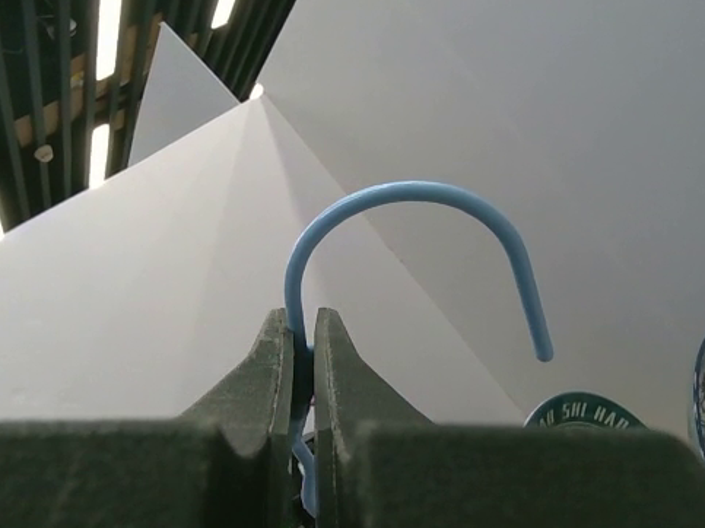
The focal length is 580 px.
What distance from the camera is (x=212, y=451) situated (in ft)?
0.131

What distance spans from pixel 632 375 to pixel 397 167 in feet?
1.622

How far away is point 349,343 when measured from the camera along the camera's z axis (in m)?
0.118

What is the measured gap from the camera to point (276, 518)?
58 mm

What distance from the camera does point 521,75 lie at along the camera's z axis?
75.4 centimetres

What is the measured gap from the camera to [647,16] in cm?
62.4

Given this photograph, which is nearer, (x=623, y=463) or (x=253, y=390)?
(x=623, y=463)

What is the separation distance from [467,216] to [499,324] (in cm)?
22.0

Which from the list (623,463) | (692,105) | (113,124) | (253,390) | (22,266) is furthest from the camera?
(113,124)

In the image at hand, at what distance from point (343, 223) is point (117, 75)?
2.450 metres

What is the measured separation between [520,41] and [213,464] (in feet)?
2.570

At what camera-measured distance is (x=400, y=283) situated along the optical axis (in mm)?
1118

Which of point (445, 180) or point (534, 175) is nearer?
point (534, 175)

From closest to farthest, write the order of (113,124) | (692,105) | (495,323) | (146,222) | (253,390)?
(253,390), (692,105), (146,222), (495,323), (113,124)

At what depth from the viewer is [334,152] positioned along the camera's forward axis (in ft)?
3.572

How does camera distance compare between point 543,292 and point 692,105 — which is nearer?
point 692,105

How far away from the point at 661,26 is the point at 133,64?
2.944 meters

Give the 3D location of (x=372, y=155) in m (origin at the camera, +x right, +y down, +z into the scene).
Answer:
(0.035, -0.194, 1.023)

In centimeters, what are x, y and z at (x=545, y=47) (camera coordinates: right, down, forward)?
(23.7, -26.8, 71.5)

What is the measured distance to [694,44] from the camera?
0.610 metres

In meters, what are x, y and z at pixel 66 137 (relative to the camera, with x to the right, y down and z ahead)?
(-1.630, -0.720, 3.133)

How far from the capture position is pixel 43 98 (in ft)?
8.831

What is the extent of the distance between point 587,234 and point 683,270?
12.5 centimetres
